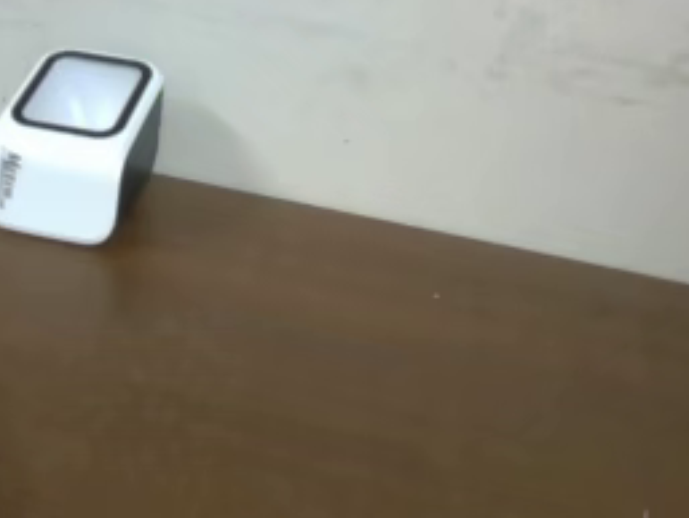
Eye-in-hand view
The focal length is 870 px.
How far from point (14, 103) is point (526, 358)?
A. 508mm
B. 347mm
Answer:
B
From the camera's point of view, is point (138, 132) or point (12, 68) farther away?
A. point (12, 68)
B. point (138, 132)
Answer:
A
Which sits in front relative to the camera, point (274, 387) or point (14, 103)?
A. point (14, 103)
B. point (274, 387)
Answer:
B
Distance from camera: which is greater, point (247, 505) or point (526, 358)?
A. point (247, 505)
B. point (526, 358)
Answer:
B
